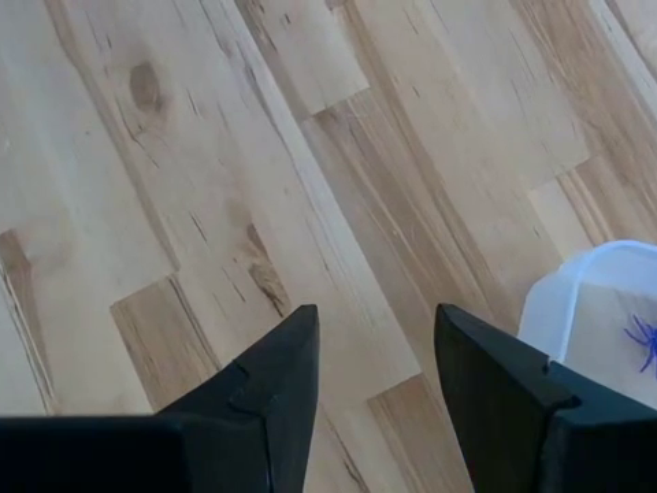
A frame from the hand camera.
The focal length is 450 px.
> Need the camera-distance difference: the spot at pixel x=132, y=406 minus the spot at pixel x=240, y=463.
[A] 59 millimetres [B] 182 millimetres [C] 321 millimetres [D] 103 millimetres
[B]
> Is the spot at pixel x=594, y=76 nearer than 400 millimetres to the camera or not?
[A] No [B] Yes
[B]
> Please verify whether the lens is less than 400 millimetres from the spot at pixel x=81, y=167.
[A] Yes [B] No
[A]
